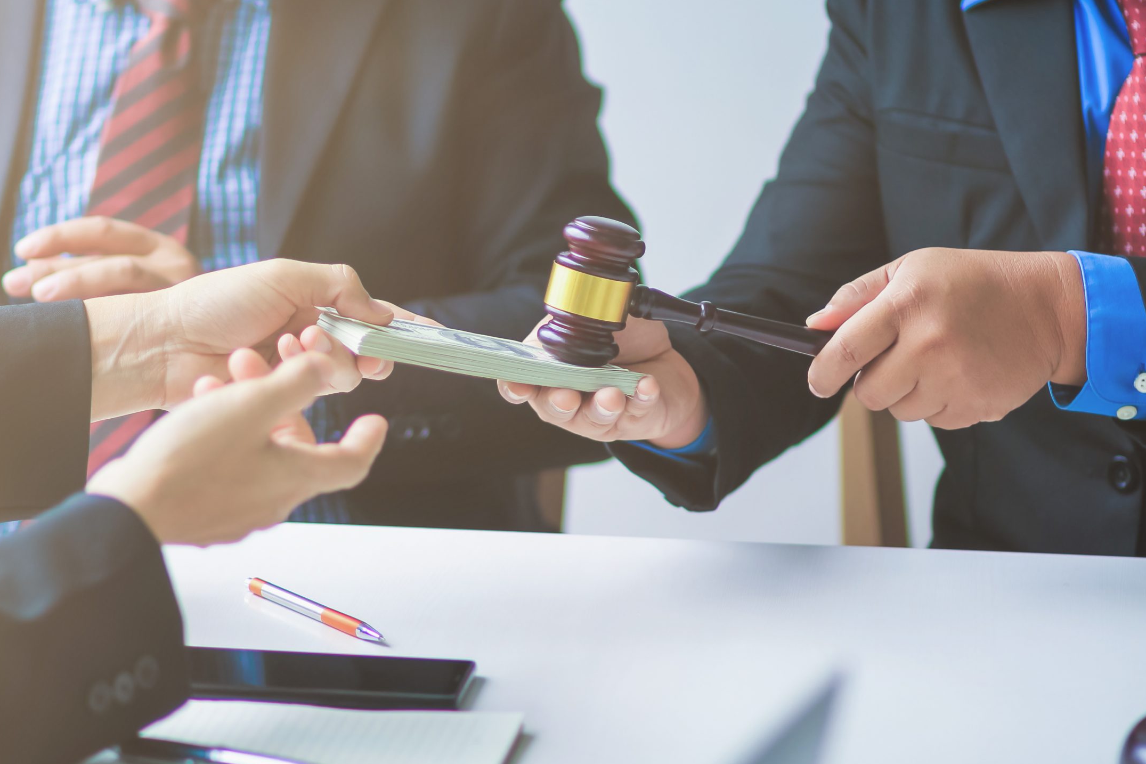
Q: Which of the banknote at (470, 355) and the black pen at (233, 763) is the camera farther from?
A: The banknote
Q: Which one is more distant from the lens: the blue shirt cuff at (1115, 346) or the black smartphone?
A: The blue shirt cuff
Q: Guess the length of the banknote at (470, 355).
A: Roughly 0.158 metres
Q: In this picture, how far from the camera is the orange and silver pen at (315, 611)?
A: Roughly 0.675 metres
